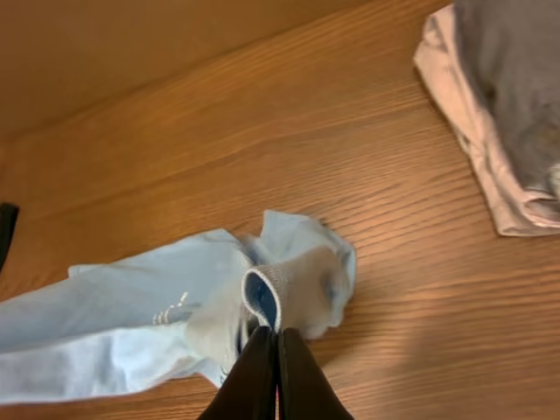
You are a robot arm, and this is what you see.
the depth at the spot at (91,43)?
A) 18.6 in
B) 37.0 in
A
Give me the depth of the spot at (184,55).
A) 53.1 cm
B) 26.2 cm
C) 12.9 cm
A
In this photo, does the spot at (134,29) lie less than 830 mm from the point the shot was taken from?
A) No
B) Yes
B
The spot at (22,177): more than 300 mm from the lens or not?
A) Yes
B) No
A
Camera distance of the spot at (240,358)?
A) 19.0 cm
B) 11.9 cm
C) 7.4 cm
C
